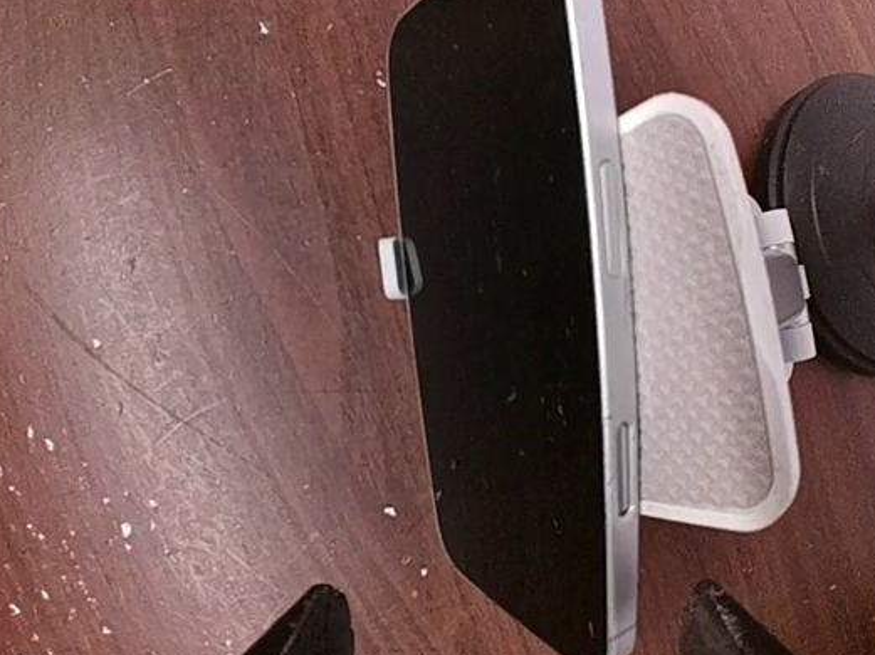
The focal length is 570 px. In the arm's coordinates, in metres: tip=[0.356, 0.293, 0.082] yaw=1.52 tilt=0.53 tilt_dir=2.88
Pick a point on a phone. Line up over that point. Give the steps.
Phone: at (506, 136)
Going straight down, the gripper lands at: (498, 563)
Gap right in the image ≈ 0.000 m
Gap up in the image ≈ 0.085 m
Image right, in the arm's axes = (cos(yaw), sin(yaw)) = (cos(1.52), sin(1.52)) = (0.051, 0.999)
Image up, in the arm's axes = (-sin(yaw), cos(yaw)) = (-0.999, 0.051)
Move = gap right × image right + gap up × image up = 0.000 × (0.051, 0.999) + 0.085 × (-0.999, 0.051) = (-0.085, 0.004) m
Target = tip + move = (0.356, 0.293) + (-0.085, 0.004) = (0.271, 0.297) m
Length of the move = √((-0.085)² + 0.004²) = 0.085 m
Lined up already (within 0.02 m)? 0.085 ≥ 0.02, so no
